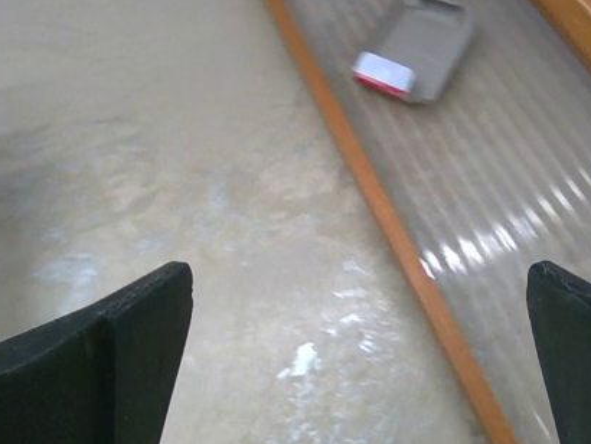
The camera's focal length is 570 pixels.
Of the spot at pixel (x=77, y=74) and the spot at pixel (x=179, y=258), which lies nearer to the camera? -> the spot at pixel (x=179, y=258)
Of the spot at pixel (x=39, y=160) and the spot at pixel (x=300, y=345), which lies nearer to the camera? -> the spot at pixel (x=300, y=345)
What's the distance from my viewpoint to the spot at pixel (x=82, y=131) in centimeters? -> approximately 33.9 cm
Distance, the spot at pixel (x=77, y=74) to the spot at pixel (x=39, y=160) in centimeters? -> approximately 6.6 cm
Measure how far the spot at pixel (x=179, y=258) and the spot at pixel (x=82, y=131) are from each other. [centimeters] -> approximately 10.5 cm
